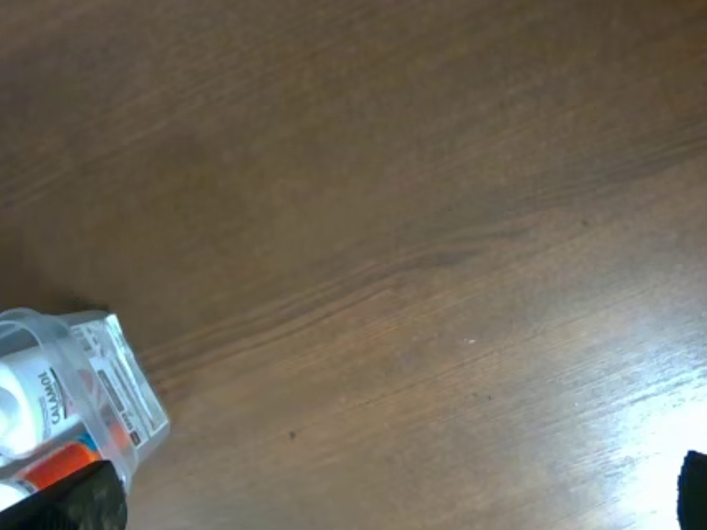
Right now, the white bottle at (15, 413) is 30 centimeters from the gripper tips.
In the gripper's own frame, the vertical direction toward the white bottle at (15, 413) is down.
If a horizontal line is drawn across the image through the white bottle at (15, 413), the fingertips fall below it.
